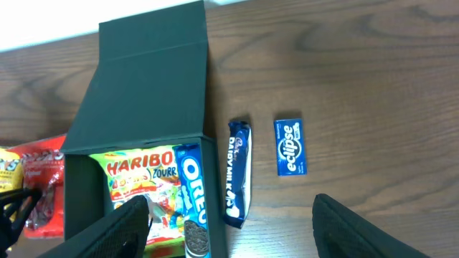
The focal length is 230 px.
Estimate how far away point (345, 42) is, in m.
0.348
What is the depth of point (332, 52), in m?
0.349
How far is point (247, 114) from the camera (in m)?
0.358
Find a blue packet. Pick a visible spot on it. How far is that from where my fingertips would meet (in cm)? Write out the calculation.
Where the fingertips would meet: pixel (226, 213), depth ≈ 9.5 cm
Blue packet: pixel (238, 160), depth ≈ 32.8 cm
Forward = object depth - fingertip depth = 32.8 - 9.5 = 23.3 cm
Right of the fingertips ≈ 1.6 cm
Down from the fingertips ≈ 1.2 cm
Total distance = √(forward² + right² + down²) = √(23.3² + 1.6² + 1.2²) = 23.4 cm
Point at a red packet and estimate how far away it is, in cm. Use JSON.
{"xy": [40, 154], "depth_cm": 37.0}
